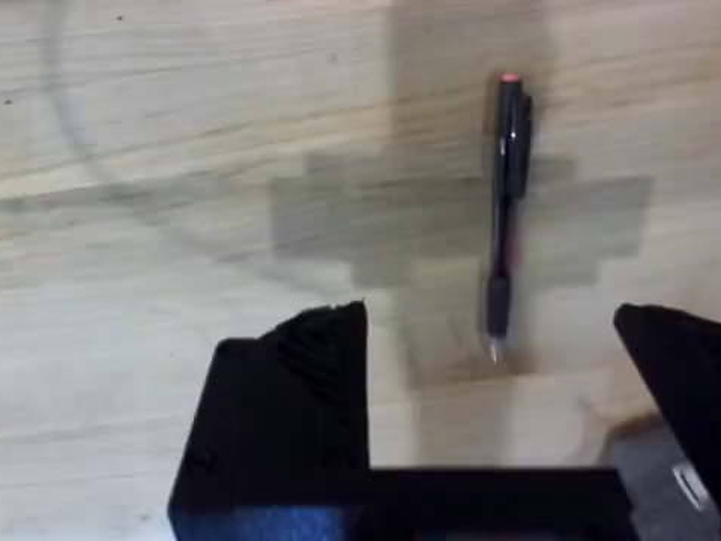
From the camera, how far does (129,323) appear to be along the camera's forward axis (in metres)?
0.291

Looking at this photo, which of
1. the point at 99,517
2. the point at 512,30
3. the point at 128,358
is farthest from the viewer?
the point at 99,517

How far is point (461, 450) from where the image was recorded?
329 millimetres

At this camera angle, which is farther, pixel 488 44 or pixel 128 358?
pixel 128 358

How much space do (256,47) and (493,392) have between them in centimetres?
21.9

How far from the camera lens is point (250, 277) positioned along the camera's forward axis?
11.04 inches

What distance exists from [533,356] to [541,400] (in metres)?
0.031

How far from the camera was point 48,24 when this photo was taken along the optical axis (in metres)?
0.233

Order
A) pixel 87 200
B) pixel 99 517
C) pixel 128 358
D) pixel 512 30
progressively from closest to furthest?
pixel 512 30 < pixel 87 200 < pixel 128 358 < pixel 99 517

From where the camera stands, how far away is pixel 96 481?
0.335 metres

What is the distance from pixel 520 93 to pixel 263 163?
0.120 m

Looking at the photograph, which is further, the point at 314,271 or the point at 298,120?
the point at 314,271

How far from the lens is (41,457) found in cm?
32.7

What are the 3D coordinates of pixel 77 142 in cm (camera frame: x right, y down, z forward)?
(-12.9, -5.9, 25.2)

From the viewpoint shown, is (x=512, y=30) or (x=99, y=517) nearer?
(x=512, y=30)

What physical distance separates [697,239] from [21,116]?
32.8 centimetres

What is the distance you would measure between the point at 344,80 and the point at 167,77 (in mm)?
78

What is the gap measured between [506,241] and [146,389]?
212 millimetres

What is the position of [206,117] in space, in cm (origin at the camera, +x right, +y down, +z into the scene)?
(-6.9, -6.9, 24.9)

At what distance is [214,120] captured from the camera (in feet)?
0.818

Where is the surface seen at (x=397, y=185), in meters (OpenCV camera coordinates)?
(0.018, -0.041, 0.262)

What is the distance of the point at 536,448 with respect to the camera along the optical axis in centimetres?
32.9

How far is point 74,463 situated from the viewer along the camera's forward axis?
12.97 inches
